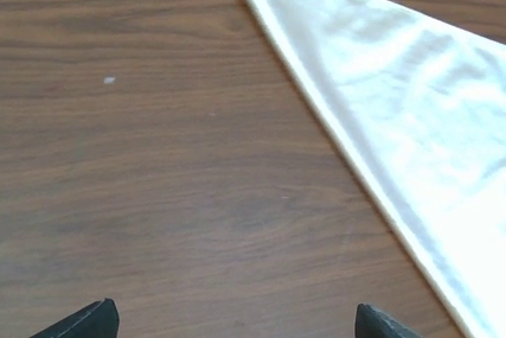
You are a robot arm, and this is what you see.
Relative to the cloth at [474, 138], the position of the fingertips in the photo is lower.
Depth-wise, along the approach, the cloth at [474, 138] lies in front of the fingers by 12.0 in.
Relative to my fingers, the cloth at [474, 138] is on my right.
